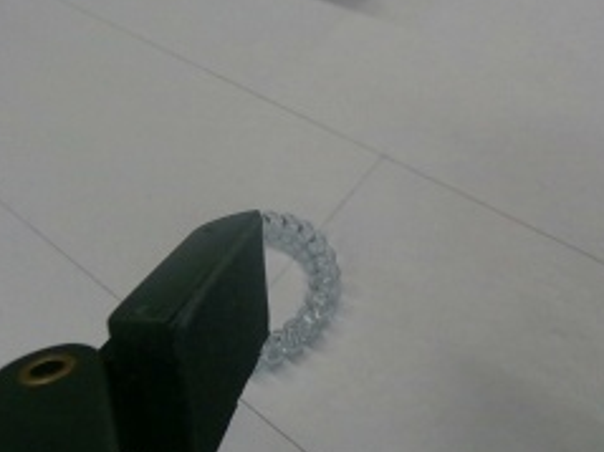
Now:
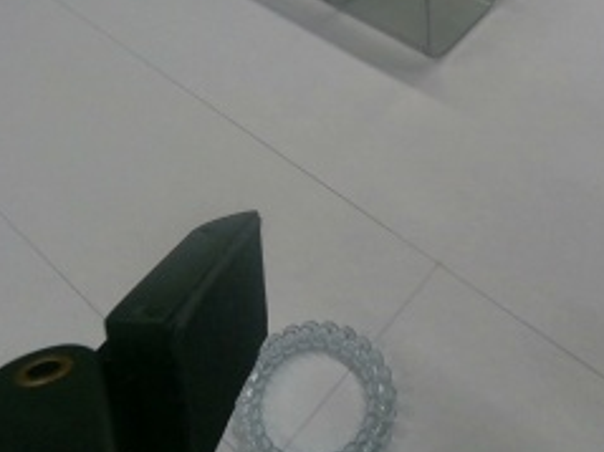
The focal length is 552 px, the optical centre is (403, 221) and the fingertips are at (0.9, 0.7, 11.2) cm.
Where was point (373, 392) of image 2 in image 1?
[318, 283]
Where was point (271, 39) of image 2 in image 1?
out of view
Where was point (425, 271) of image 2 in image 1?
[371, 164]
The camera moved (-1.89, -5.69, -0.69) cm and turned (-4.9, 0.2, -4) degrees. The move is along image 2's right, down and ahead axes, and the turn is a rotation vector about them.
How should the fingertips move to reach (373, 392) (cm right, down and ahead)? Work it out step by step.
Match in image 1: (318, 283)
Lens distortion: small
Corrected for the turn = (318, 283) rotated by (4.9, -0.2, 4) degrees = (314, 229)
Shift in y = 229 − 392 = -163 px
Pixels from centre = 229 − 221 = 8 px
Depth = (focal length × move down − pixels from centre × move ahead) ÷ shift = (552 × (-5.69) − 8 × (-0.69)) ÷ (-163) = (-3140.88 − (-5.52)) ÷ (-163) = -3135.36 ÷ (-163) = 19.2 cm
Right of the camera = (x − centre x) × depth ÷ focal length = (373 − 403) × 19.2 ÷ 552 = -1.0 cm
Down from the camera = (y − centre y) × depth ÷ focal length = (392 − 221) × 19.2 ÷ 552 = 5.9 cm
From the fingertips = (right, down, depth) − fingertips = (-1.0, 5.9, 19.2) − (0.9, 0.7, 11.2) = (-1.9, 5.2, 8.0) cm
Between the fingers? no
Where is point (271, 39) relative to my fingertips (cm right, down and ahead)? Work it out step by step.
Match in image 1: out of view, so can't triangulate
Estimated depth ≈ 26.6 cm
Right of the camera = (x − centre x) × depth ÷ focal length = (271 − 403) × 26.6 ÷ 552 = -6.4 cm
Down from the camera = (y − centre y) × depth ÷ focal length = (39 − 221) × 26.6 ÷ 552 = -8.8 cm
From the fingertips = (right, down, depth) − fingertips = (-6.4, -8.8, 26.6) − (0.9, 0.7, 11.2) = (-7.3, -9.5, 15.4) cm
Between the fingers? no
